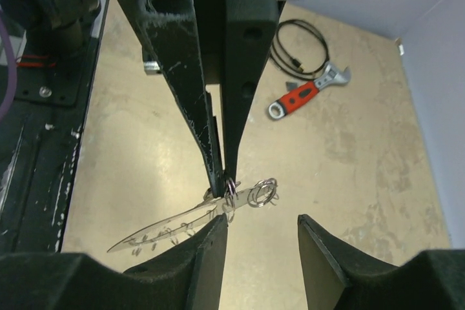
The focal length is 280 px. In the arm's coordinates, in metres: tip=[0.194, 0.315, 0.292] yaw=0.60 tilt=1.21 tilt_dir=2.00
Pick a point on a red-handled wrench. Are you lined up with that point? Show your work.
Red-handled wrench: pixel (298, 97)
Where the gripper would land if it went straight down: (182, 242)
Gap right in the image ≈ 0.192 m
Gap up in the image ≈ 0.277 m
Image right, in the arm's axes = (cos(yaw), sin(yaw)) = (cos(0.60), sin(0.60)) = (0.825, 0.565)
Image up, in the arm's axes = (-sin(yaw), cos(yaw)) = (-0.565, 0.825)
Move = gap right * image right + gap up * image up = 0.192 * (0.825, 0.565) + 0.277 * (-0.565, 0.825) = (0.002, 0.337) m
Goal = tip + move = (0.194, 0.315) + (0.002, 0.337) = (0.196, 0.652) m
Length of the move = sqrt(0.002^2 + 0.337^2) = 0.337 m
Lined up (within 0.02 m)? 0.337 >= 0.02, so no
